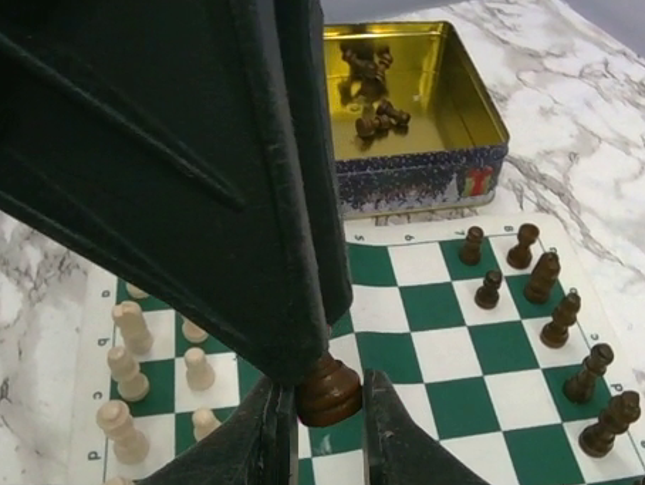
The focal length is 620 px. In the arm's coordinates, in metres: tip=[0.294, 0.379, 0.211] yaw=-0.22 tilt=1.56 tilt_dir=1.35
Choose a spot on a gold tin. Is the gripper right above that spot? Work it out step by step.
Gold tin: at (418, 165)
Spot straight below the gripper: (331, 383)
Error right in the picture ≈ 0.059 m
Error up in the picture ≈ 0.259 m
Picture right, in the arm's axes = (cos(yaw), sin(yaw)) = (cos(-0.22), sin(-0.22)) = (0.976, -0.218)
Picture up, in the arm's axes = (-sin(yaw), cos(yaw)) = (0.218, 0.976)
Move = error right × picture right + error up × picture up = 0.059 × (0.976, -0.218) + 0.259 × (0.218, 0.976) = (0.114, 0.240) m
Target = tip + move = (0.294, 0.379) + (0.114, 0.240) = (0.408, 0.619) m
Length of the move = √(0.114² + 0.240²) = 0.266 m
Lined up (within 0.02 m)? 0.266 ≥ 0.02, so no
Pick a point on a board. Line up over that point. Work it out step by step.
Board: at (468, 364)
Spot straight below the gripper: (331, 383)
Error right in the picture ≈ 0.087 m
Error up in the picture ≈ 0.131 m
Picture right, in the arm's axes = (cos(yaw), sin(yaw)) = (cos(-0.22), sin(-0.22)) = (0.976, -0.218)
Picture up, in the arm's axes = (-sin(yaw), cos(yaw)) = (0.218, 0.976)
Move = error right × picture right + error up × picture up = 0.087 × (0.976, -0.218) + 0.131 × (0.218, 0.976) = (0.113, 0.109) m
Target = tip + move = (0.294, 0.379) + (0.113, 0.109) = (0.407, 0.488) m
Length of the move = √(0.113² + 0.109²) = 0.157 m
Lined up to begin with (within 0.02 m)? 0.157 ≥ 0.02, so no
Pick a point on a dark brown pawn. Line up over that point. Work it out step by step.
Dark brown pawn: at (564, 312)
Spot straight below the gripper: (331, 383)
Error right in the picture ≈ 0.142 m
Error up in the picture ≈ 0.150 m
Picture right, in the arm's axes = (cos(yaw), sin(yaw)) = (cos(-0.22), sin(-0.22)) = (0.976, -0.218)
Picture up, in the arm's axes = (-sin(yaw), cos(yaw)) = (0.218, 0.976)
Move = error right × picture right + error up × picture up = 0.142 × (0.976, -0.218) + 0.150 × (0.218, 0.976) = (0.171, 0.115) m
Target = tip + move = (0.294, 0.379) + (0.171, 0.115) = (0.465, 0.494) m
Length of the move = √(0.171² + 0.115²) = 0.206 m
Lined up to begin with (within 0.02 m)? 0.206 ≥ 0.02, so no
